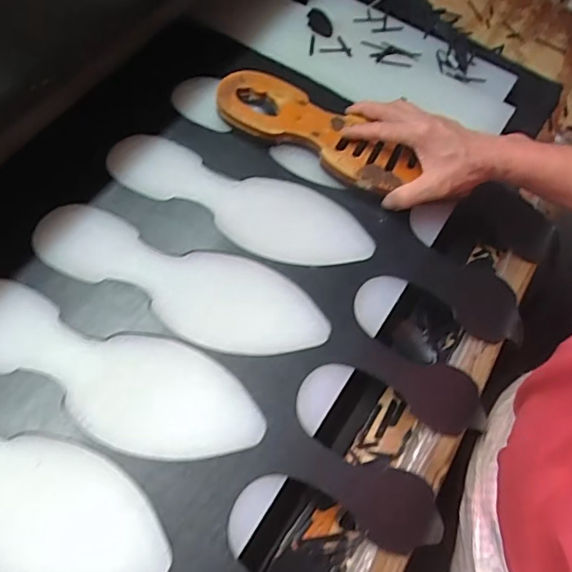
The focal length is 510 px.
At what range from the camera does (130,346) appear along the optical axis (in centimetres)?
44.1

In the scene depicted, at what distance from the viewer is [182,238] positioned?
1.631ft

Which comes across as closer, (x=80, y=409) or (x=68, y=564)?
(x=68, y=564)

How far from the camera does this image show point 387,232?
53.4 cm

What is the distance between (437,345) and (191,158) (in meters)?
0.322

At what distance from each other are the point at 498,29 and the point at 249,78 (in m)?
0.452

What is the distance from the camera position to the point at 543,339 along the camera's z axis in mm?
649

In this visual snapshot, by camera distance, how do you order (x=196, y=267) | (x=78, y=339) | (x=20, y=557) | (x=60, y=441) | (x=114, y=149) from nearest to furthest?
(x=20, y=557), (x=60, y=441), (x=78, y=339), (x=196, y=267), (x=114, y=149)

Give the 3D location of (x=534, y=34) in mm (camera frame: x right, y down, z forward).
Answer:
(376, -381, 773)

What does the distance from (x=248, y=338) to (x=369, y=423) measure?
137 mm

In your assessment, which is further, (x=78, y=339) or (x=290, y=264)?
(x=290, y=264)

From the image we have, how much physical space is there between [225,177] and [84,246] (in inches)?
6.18

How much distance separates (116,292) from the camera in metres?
0.464

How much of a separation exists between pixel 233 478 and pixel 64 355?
0.577ft

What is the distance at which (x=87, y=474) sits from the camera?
1.273 feet

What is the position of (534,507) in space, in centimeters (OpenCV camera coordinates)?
(16.1, 14.3, 33.0)

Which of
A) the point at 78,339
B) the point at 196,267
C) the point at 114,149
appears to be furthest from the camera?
the point at 114,149

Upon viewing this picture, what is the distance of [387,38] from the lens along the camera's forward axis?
2.245 ft

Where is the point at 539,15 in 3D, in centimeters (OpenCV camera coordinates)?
(40.0, -42.8, 80.4)

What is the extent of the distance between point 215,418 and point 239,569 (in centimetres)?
11.2

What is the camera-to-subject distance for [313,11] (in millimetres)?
694

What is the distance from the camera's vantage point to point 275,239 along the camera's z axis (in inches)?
20.16
